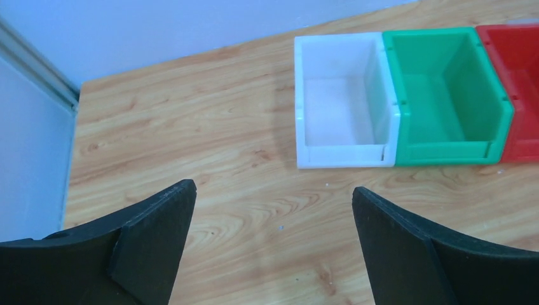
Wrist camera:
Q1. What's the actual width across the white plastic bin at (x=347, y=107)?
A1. Close to 4.7 inches.

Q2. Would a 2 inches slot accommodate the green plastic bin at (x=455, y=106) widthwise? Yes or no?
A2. no

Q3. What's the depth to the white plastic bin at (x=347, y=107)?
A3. Roughly 16.4 inches from the viewpoint.

